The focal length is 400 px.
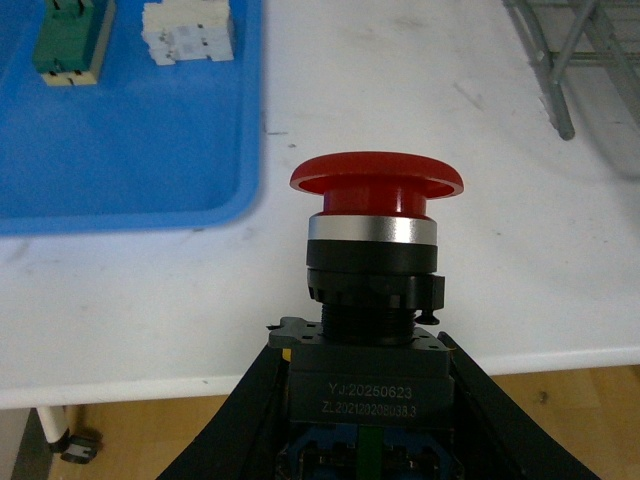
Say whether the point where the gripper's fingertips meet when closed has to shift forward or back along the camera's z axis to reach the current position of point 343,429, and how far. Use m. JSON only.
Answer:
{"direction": "back", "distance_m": 0.029}

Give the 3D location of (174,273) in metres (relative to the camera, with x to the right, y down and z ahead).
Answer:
(-0.105, 0.020, 0.287)

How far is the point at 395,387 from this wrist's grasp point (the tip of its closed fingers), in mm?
30

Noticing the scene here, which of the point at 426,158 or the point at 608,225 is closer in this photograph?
the point at 426,158

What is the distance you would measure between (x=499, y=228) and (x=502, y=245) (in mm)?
15

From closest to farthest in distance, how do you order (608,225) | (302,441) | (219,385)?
(302,441), (219,385), (608,225)

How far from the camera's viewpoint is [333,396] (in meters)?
0.073

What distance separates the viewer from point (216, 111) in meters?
0.355

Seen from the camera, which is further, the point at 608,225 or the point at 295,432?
the point at 608,225

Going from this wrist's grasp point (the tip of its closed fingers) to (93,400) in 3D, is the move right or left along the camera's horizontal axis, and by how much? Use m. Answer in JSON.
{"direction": "left", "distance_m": 0.150}

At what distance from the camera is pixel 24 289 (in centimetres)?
27.9

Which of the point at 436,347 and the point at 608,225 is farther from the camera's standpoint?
the point at 608,225

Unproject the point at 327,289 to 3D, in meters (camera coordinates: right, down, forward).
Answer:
(0.002, 0.009, 0.080)

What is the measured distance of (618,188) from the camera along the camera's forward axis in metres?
0.332

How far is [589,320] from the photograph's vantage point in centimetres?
27.8

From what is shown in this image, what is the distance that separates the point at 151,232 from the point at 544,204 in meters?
0.312

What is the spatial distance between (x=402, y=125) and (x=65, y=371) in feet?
1.050

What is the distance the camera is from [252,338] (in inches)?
10.48

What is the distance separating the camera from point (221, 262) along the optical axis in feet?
0.957

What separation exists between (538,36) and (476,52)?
0.234 ft

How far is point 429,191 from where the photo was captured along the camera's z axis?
0.276ft

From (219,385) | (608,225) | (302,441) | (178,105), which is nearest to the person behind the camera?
(302,441)

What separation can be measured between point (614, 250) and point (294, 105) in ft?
0.947

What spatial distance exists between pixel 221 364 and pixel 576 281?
0.853 feet

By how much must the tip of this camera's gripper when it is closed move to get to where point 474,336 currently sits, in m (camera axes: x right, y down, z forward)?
(0.097, 0.040, 0.169)

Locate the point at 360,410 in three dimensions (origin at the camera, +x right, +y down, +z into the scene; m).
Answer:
(0.007, 0.030, 0.072)

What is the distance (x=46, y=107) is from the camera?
0.358 meters
